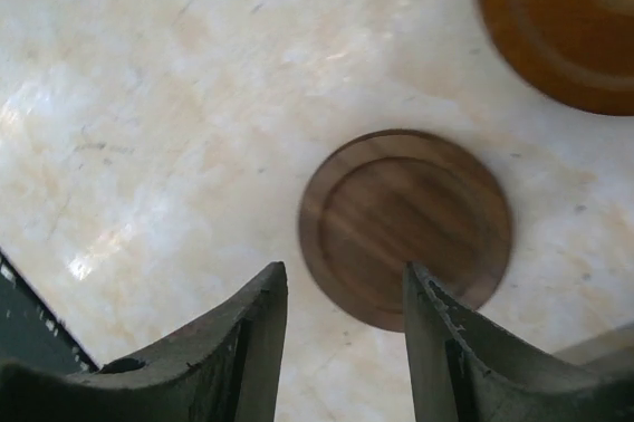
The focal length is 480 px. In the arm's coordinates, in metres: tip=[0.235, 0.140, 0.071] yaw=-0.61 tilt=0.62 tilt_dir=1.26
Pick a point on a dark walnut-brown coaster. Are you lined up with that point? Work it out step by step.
Dark walnut-brown coaster: pixel (404, 203)
Where the gripper would land if lowered straight down: (374, 219)
Offset right in the image: about 0.012 m
Offset up in the image: about 0.007 m
Image right, in the arm's axes = (cos(yaw), sin(yaw)) = (cos(-0.61), sin(-0.61)) = (0.820, -0.573)
Image up, in the arm's axes = (-sin(yaw), cos(yaw)) = (0.573, 0.820)
Move = offset right * image right + offset up * image up = 0.012 * (0.820, -0.573) + 0.007 * (0.573, 0.820) = (0.014, -0.001) m
Goal = tip + move = (0.235, 0.140) + (0.014, -0.001) = (0.249, 0.139) m
Distance to move = sqrt(0.014^2 + (-0.001)^2) = 0.014 m
Lined up (within 0.02 m)? 0.014 < 0.02, so yes
